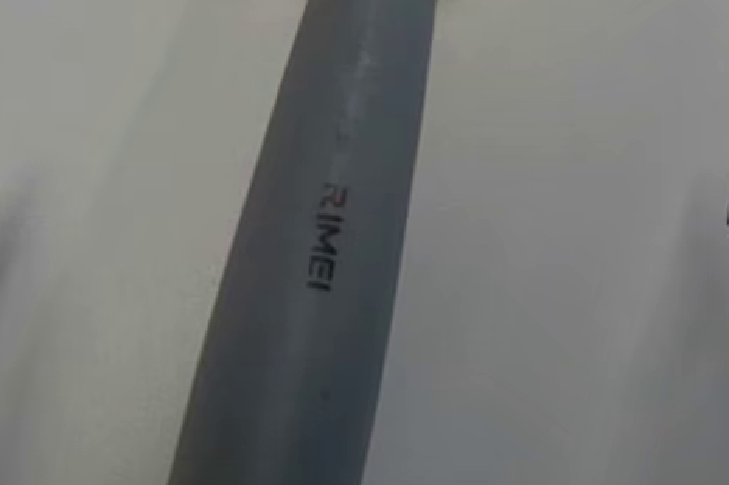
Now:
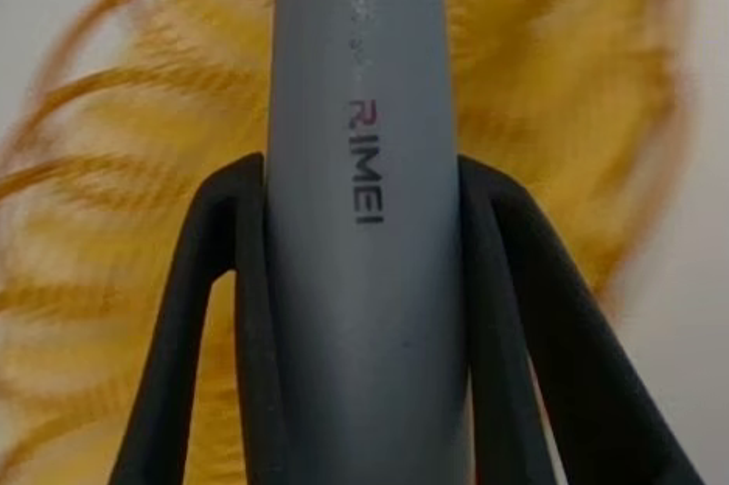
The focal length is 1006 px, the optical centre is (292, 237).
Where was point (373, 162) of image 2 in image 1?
moved
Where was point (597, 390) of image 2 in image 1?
on the gripper
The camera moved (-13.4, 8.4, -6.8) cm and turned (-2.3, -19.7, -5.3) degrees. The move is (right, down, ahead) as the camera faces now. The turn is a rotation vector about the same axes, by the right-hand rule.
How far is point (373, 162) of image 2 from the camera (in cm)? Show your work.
In image 1: it moved, so can't triangulate
Depth ≈ 10.8 cm
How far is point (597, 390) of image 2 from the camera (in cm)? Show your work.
In image 1: it moves with the camera, so can't triangulate
Depth ≈ 8.8 cm
